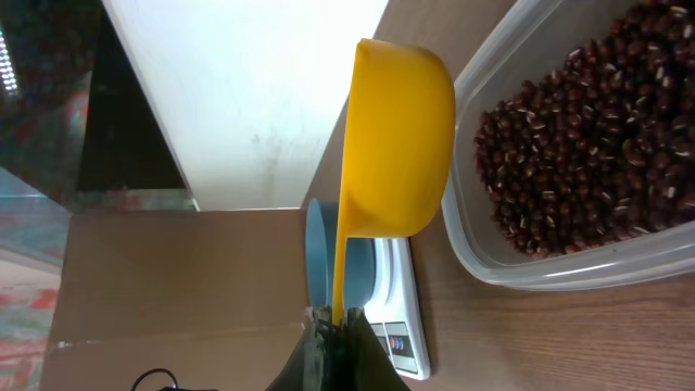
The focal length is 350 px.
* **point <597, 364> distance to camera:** 19.9 cm
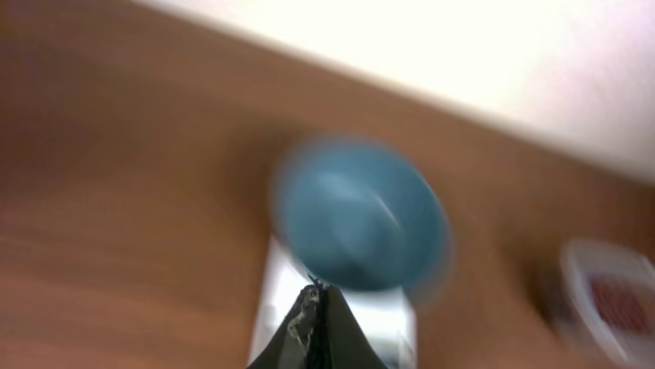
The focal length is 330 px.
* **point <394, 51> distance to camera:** 55.2 cm
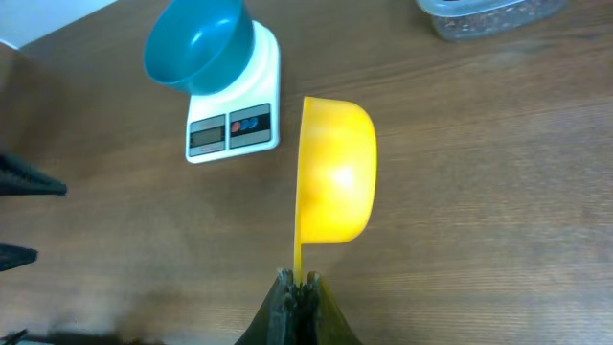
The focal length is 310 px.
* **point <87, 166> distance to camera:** 58.9 cm
